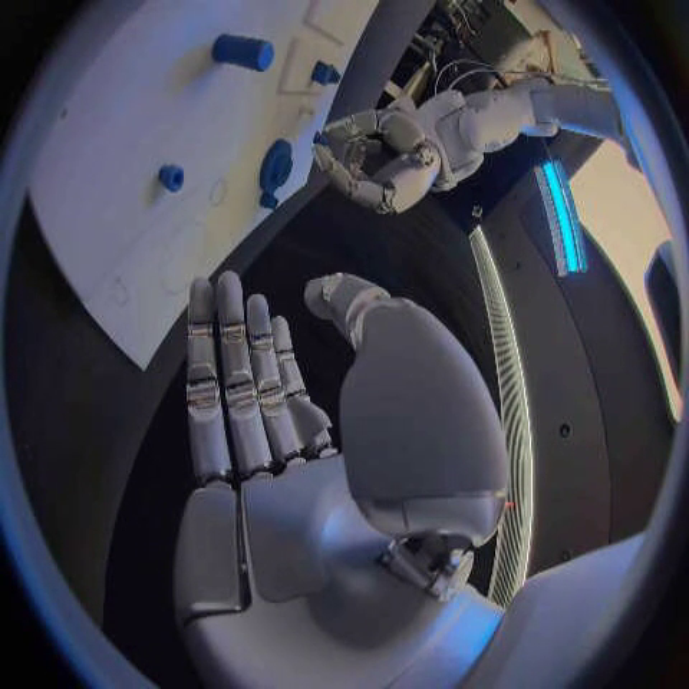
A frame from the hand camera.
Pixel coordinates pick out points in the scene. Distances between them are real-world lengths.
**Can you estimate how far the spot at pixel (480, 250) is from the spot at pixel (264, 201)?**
332.0 centimeters

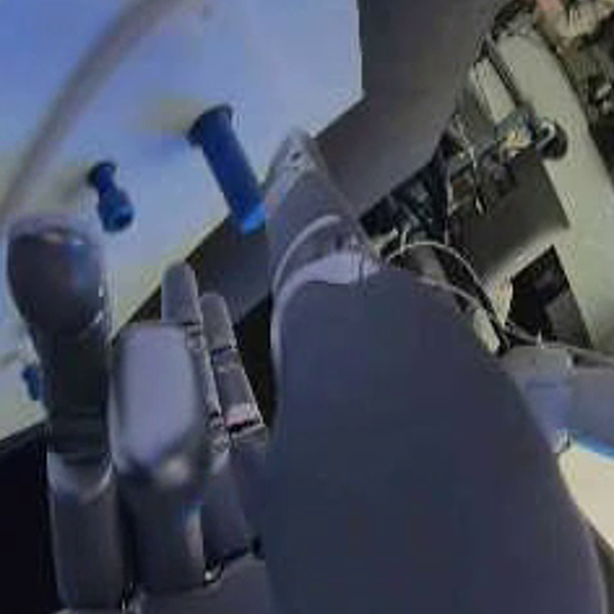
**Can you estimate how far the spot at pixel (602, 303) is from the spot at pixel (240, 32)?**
333.8 centimeters

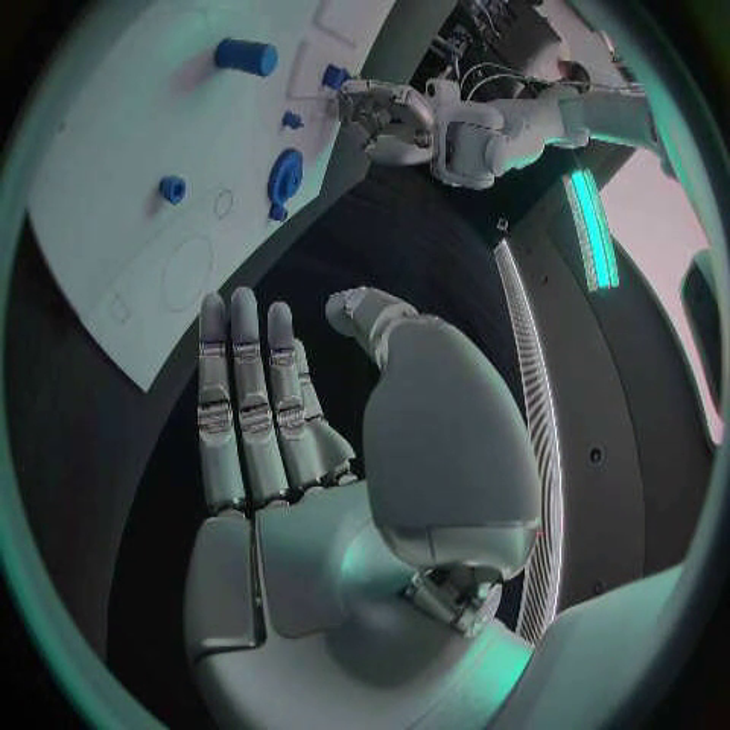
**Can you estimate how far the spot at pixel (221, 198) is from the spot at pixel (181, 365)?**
17.6 centimeters

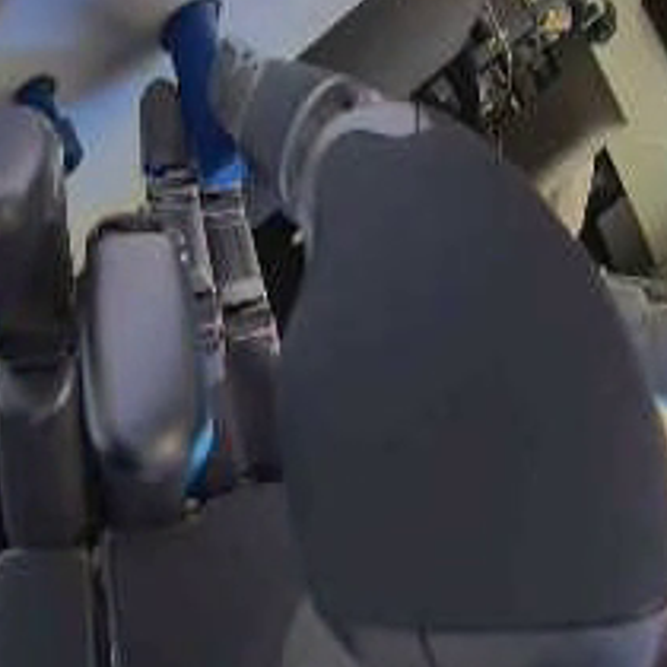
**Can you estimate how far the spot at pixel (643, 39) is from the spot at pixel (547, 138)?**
187.1 centimeters

